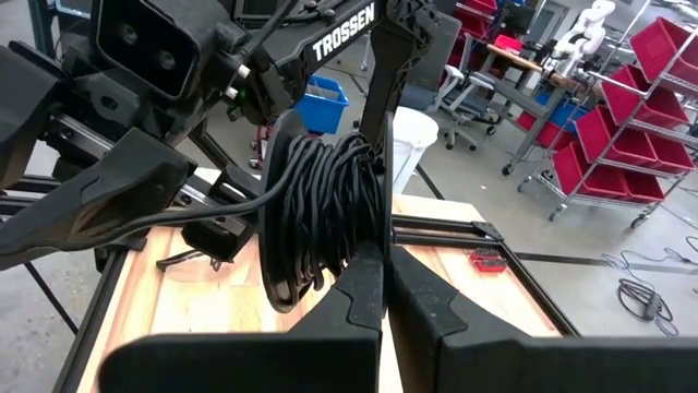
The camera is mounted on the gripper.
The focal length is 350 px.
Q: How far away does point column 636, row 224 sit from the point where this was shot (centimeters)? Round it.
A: 341
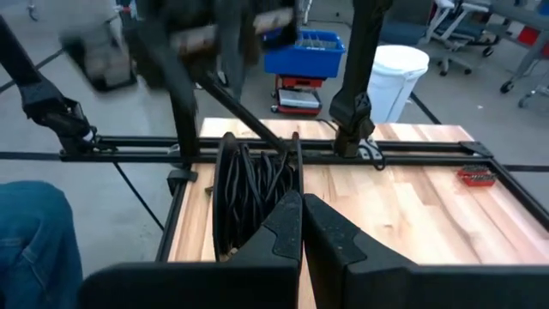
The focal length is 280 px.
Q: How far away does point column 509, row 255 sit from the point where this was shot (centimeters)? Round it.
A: 50
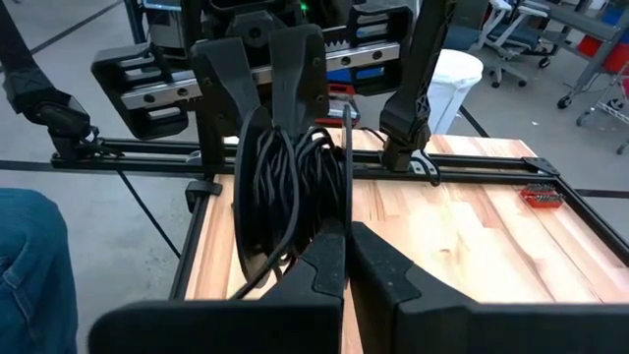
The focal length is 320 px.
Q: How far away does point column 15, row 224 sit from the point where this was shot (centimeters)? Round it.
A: 51
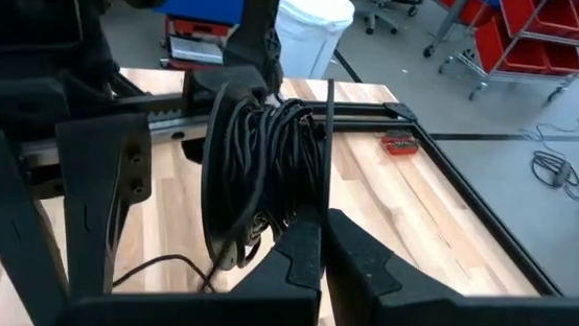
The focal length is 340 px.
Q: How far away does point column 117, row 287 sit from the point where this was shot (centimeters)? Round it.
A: 36
